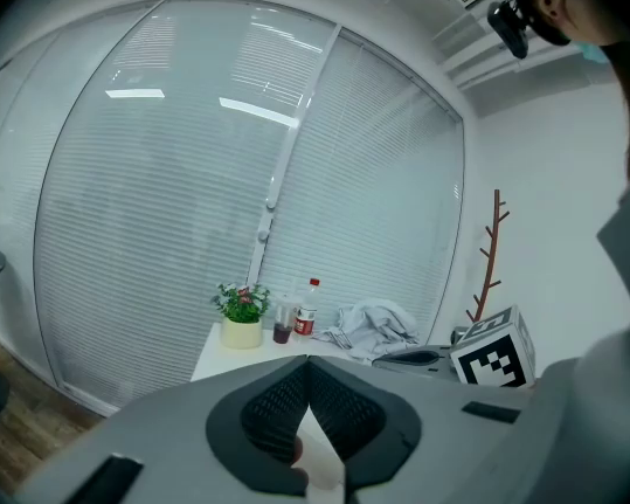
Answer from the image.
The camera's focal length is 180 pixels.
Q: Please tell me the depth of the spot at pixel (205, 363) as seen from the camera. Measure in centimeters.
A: Maybe 32.3 cm.
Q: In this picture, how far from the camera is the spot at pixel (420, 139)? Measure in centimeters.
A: Looks like 82.1 cm.
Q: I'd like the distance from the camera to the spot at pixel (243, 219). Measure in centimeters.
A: It's 56.7 cm away.
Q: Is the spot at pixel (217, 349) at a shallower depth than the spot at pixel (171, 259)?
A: yes
